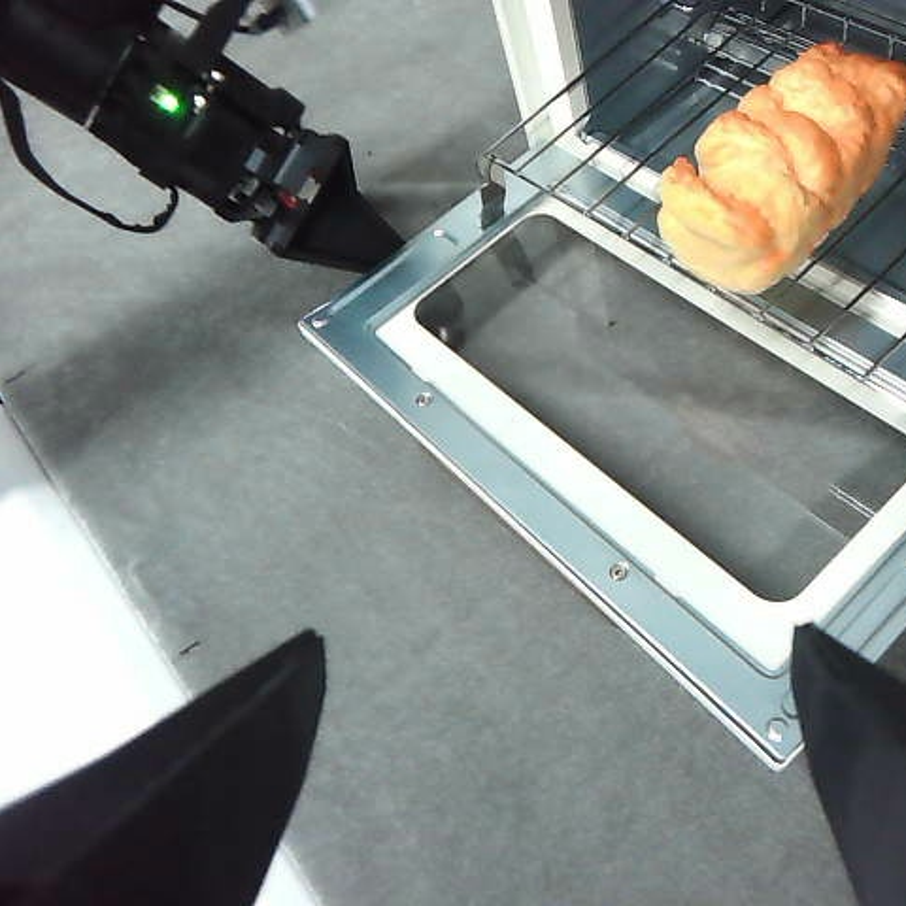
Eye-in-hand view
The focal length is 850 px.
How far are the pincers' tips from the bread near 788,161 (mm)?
230 mm
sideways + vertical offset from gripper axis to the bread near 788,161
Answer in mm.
80 mm to the right, 59 mm up
